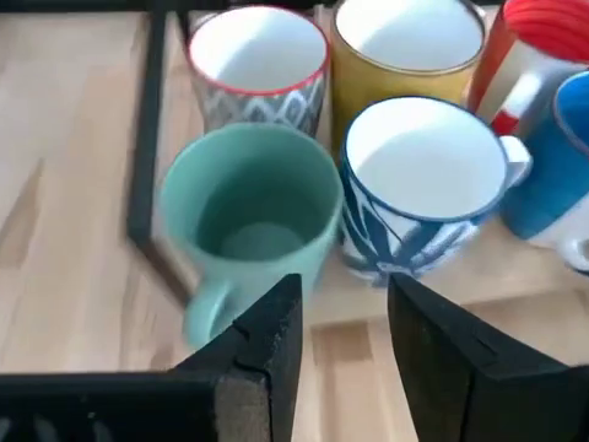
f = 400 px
[request] Estimate the blue-flowered mug at 423,206's real width, not how big it looks in the image.
[1] 11 centimeters
[2] 19 centimeters
[reply] [1]
[request] Estimate depth: the blue-flowered mug at 423,206.
[1] 71 centimeters
[2] 19 centimeters
[3] 46 centimeters
[4] 29 centimeters
[reply] [2]
